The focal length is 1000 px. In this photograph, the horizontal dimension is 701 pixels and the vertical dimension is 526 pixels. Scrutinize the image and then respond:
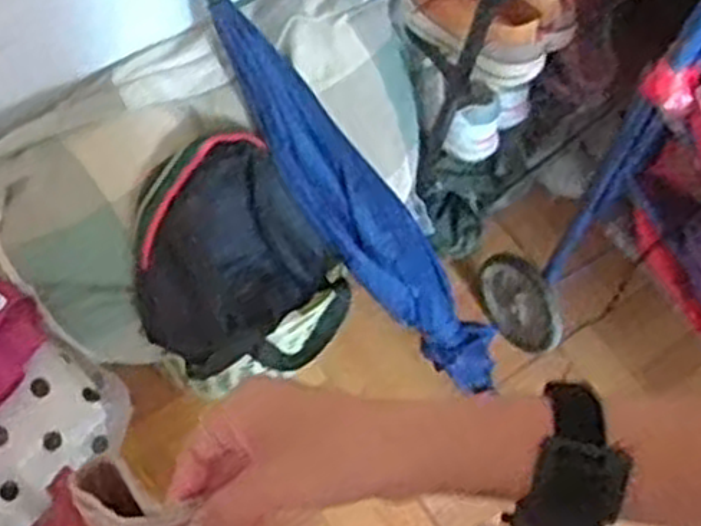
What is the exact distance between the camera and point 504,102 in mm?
1305

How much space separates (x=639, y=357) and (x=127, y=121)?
791 millimetres

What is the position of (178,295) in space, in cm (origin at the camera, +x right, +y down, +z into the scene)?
(-20.0, 3.7, 115.7)

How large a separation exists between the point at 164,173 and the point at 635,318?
681 millimetres

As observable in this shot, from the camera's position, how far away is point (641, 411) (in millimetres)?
1514

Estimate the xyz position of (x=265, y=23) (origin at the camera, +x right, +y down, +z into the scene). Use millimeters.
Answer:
(-107, -298, 1234)

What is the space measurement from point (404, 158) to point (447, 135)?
0.064 metres

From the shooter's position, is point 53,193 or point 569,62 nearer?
point 53,193

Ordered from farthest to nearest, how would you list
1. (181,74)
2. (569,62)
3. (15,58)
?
(569,62), (181,74), (15,58)

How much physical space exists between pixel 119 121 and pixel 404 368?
1.900 feet

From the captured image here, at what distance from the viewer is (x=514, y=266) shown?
1.481 meters

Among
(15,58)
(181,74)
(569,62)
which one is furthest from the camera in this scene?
(569,62)

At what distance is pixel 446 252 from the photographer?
148.8 cm

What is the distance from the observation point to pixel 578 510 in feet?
1.407

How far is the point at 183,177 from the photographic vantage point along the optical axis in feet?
3.754

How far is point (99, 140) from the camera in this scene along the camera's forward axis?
1.148m

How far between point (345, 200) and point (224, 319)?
0.673 feet

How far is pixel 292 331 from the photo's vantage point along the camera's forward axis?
1272mm

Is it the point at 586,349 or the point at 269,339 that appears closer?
the point at 269,339

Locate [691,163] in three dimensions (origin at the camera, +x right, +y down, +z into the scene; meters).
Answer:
(0.367, -0.109, 1.112)

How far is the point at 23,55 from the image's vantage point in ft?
3.520

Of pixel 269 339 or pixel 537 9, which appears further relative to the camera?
pixel 269 339

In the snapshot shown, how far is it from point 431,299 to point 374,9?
0.379 m
